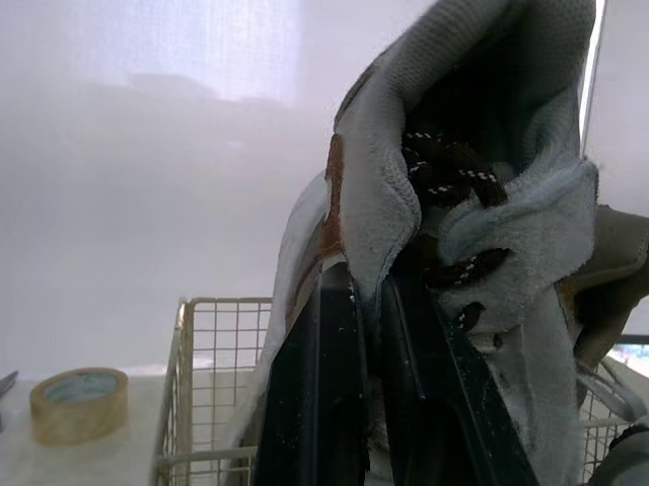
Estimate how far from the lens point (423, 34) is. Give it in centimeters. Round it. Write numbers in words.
Seven centimetres
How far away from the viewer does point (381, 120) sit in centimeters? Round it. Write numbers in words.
Eight centimetres
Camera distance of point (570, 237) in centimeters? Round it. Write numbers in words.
Eight centimetres
